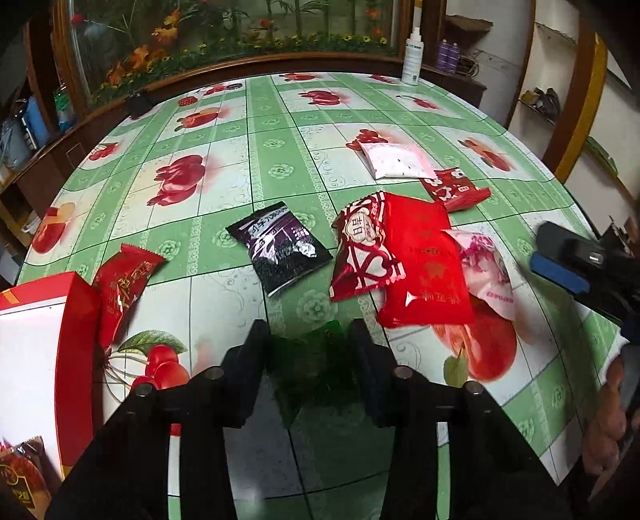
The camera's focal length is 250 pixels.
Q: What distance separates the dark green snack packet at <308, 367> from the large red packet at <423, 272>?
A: Approximately 0.081m.
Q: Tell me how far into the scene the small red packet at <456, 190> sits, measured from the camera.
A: Approximately 0.173m.
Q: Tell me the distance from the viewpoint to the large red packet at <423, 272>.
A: Approximately 0.127m.
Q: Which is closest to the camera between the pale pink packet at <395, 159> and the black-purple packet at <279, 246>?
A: The black-purple packet.
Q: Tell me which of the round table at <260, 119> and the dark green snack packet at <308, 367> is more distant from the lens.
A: The round table.
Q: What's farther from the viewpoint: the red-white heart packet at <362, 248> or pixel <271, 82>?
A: Pixel <271, 82>.
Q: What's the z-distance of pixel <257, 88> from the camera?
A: Approximately 0.404m.
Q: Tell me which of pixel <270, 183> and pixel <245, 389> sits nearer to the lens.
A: Pixel <245, 389>.
